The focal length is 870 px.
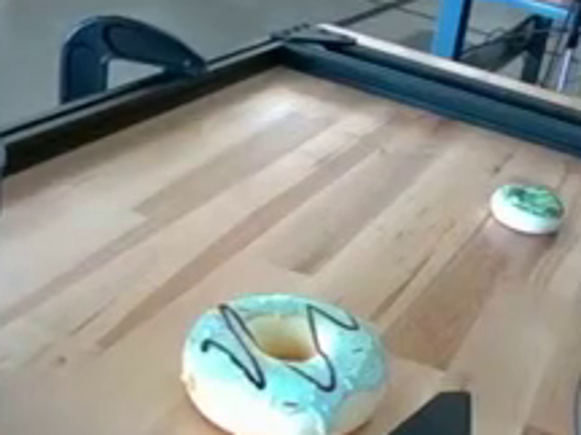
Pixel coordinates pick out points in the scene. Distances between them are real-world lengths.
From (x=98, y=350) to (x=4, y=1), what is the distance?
4.30 m

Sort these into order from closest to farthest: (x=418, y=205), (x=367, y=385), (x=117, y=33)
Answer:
(x=367, y=385)
(x=418, y=205)
(x=117, y=33)

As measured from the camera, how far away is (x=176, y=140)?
2.072 ft

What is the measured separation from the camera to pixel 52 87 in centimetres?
356.5

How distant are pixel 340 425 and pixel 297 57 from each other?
529 mm

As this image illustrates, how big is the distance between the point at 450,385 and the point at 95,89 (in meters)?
0.42

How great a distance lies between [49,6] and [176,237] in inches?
163.61

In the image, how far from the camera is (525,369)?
418mm

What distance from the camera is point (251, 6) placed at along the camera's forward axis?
4812mm

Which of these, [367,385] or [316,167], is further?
[316,167]

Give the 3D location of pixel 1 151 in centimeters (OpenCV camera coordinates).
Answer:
(-9.6, -2.2, 33.8)

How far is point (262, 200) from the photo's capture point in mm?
562

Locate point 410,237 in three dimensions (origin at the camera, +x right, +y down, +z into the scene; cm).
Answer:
(7.4, 1.2, 54.0)

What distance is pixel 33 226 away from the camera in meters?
0.50

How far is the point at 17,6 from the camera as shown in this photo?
4.37 meters

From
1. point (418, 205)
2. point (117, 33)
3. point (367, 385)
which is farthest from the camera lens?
point (117, 33)

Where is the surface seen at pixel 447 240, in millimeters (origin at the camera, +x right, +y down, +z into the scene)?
(98, 14, 542)

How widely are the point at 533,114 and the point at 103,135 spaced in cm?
36.9

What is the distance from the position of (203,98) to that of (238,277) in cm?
27.8

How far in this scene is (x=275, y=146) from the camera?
652 mm

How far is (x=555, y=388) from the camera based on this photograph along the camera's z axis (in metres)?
0.40

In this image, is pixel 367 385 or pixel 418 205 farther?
pixel 418 205
